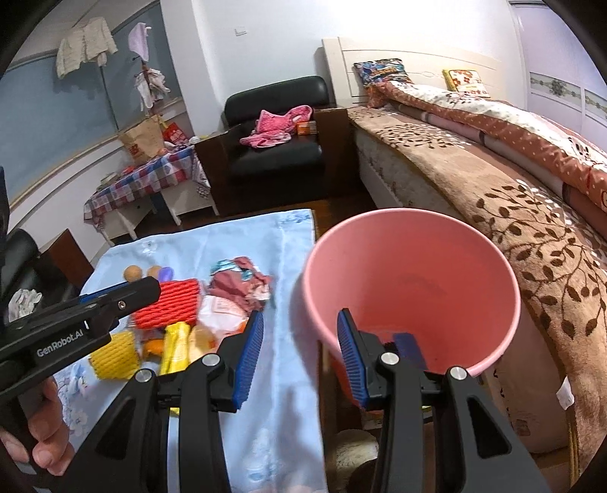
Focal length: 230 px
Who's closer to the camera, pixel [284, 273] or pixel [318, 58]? pixel [284, 273]
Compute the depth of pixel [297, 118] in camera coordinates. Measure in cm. 136.5
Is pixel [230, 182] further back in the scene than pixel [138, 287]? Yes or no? Yes
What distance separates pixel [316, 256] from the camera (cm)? 23.9
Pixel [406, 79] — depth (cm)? 115.9
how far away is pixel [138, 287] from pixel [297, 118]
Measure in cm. 156.8
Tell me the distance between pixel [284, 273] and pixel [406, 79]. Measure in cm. 172.1
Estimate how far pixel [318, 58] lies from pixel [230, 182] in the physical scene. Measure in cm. 124.8
